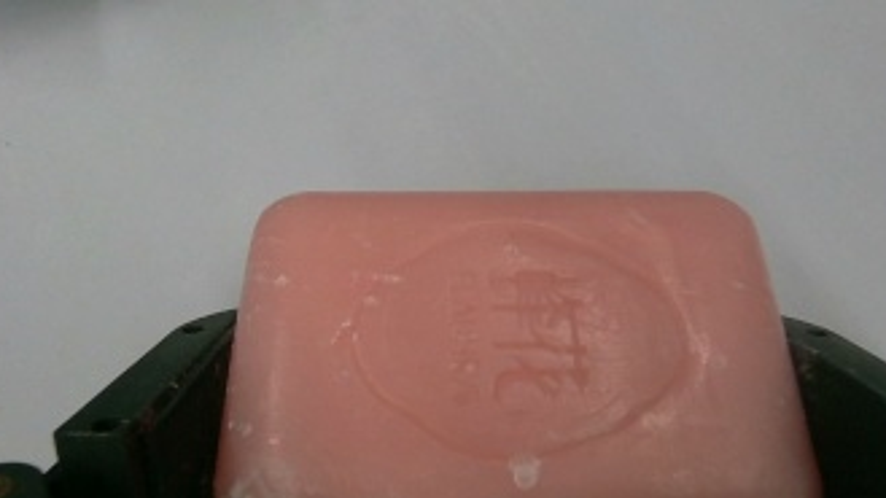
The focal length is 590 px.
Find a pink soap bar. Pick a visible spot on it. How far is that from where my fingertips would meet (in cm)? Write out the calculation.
Where the fingertips would meet: at (492, 356), depth ≈ 11.2 cm
Pink soap bar: at (513, 383), depth ≈ 7.4 cm
Ahead = object depth − fingertip depth = 7.4 − 11.2 = -3.8 cm
Right of the fingertips ≈ 0.0 cm
Down from the fingertips ≈ 0.1 cm
Straight-line distance = √(ahead² + right² + down²) = √((-3.8)² + 0.0² + 0.1²) = 3.8 cm
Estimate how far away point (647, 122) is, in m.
0.132
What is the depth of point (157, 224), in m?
0.120
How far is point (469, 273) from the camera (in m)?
0.081
